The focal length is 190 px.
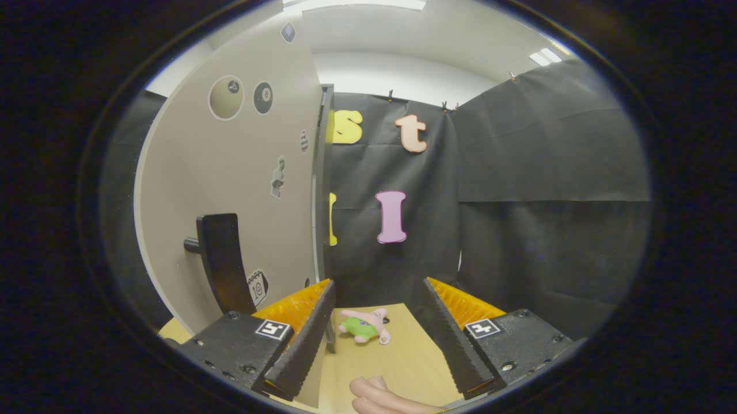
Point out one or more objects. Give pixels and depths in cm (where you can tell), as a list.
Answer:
- small pink-and-green plush toy [364,326]: 58.8 cm
- wooden tabletop [403,362]
- shoe cabinet door [230,190]

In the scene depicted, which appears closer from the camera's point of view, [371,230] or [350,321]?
[350,321]

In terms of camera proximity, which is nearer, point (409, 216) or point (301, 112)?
point (301, 112)

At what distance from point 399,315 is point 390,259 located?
381 millimetres

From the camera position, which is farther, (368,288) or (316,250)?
(368,288)

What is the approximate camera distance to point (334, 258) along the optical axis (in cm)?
100.9

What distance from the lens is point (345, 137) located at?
98.0 cm

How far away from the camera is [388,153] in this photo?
1.022 meters

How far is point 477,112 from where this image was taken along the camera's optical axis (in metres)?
0.823

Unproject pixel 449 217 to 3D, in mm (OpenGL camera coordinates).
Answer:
(449, -18, -1071)

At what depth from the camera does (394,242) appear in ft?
3.451

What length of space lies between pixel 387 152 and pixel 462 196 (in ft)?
1.758

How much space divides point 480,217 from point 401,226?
1.491 ft

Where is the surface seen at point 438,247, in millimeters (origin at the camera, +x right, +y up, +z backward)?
(384, -228, -1072)

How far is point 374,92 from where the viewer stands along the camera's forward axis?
1.049 meters

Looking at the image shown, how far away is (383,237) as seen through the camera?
1038 millimetres

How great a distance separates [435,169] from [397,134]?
332 millimetres

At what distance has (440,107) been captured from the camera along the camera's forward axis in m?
1.067
